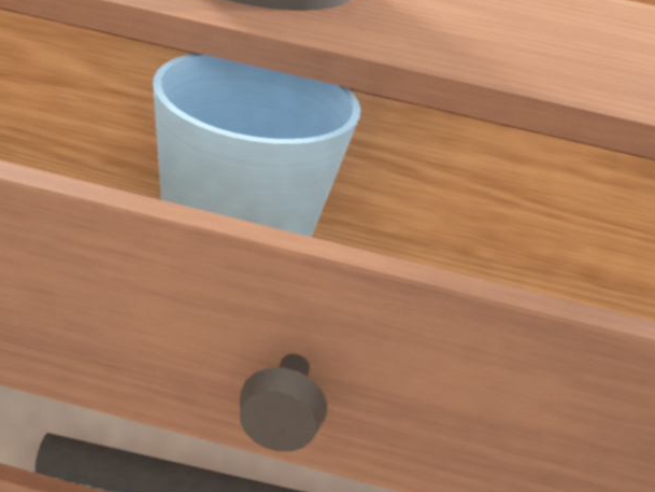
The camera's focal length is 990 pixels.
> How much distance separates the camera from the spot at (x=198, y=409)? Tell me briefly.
Roughly 34.1 cm from the viewpoint.
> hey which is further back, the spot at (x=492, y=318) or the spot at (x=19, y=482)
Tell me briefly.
the spot at (x=19, y=482)
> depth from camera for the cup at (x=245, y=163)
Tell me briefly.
I'd say 36.7 cm.
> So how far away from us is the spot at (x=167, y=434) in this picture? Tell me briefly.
That's 63.2 cm.
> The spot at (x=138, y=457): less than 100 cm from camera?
yes
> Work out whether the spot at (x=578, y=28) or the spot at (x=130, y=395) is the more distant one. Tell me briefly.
It's the spot at (x=578, y=28).
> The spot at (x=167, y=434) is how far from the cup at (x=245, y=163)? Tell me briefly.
I get 31.4 cm.
